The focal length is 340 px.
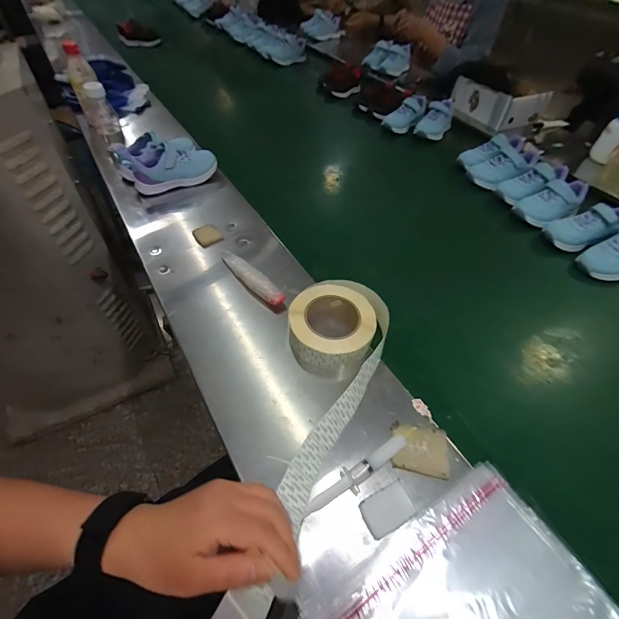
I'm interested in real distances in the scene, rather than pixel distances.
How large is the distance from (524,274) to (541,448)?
0.376 meters

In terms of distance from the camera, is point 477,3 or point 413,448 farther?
point 477,3

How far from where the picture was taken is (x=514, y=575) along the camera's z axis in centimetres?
33.0

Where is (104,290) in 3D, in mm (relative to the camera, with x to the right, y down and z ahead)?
(-574, -54, 947)

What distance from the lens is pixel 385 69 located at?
1208mm

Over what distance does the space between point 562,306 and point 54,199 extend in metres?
1.119

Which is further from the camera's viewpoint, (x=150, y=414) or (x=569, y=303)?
(x=150, y=414)

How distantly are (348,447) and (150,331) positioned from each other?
1037mm

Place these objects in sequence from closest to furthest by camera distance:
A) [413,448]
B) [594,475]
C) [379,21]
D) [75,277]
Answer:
[413,448]
[594,475]
[75,277]
[379,21]

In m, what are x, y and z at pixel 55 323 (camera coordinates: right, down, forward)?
(-0.688, 0.038, 0.917)

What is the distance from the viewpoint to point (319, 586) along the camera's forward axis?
1.052 ft

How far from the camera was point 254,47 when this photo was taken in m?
1.366

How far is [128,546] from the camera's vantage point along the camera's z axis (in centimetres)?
24.2

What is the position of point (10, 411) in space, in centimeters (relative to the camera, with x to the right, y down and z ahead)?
(-102.9, 35.1, 116.2)

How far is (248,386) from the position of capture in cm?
45.2

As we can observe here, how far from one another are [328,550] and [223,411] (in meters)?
0.192

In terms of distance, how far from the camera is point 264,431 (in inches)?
16.25

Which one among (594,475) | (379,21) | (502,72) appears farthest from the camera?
(379,21)

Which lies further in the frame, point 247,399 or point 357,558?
point 247,399

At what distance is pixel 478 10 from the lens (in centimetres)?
117.3

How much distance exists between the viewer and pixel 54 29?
1760 mm

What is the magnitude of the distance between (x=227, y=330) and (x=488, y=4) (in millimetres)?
1442

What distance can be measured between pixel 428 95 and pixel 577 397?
95.5 centimetres
